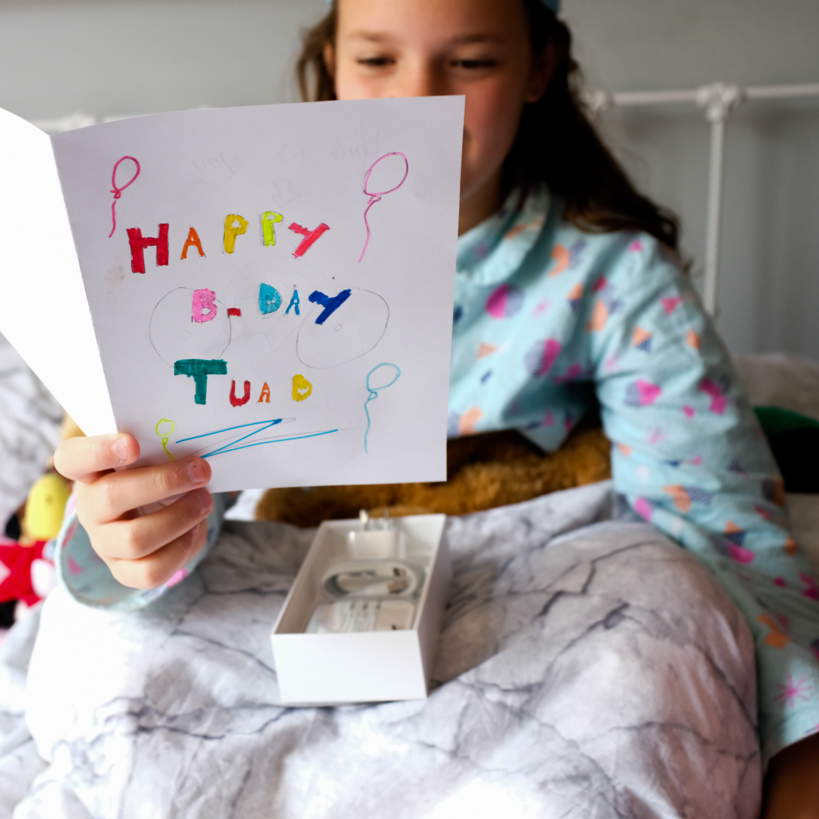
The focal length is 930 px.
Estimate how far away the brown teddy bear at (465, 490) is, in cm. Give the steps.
Edges: (254, 512), (610, 448)
Actual size: about 35.7 cm
Size in pixels = sqrt((610 - 254)^2 + (512 - 448)^2) = 362 px
Distance = focal length * actual size / size in pixels = 930 * 35.7 / 362 = 91.7 cm
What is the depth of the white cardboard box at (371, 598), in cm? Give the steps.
Edges: (362, 515), (362, 702)
Actual size: about 12.2 cm
Size in pixels = 702 - 515 = 187 px
Distance = focal length * actual size / size in pixels = 930 * 12.2 / 187 = 60.7 cm
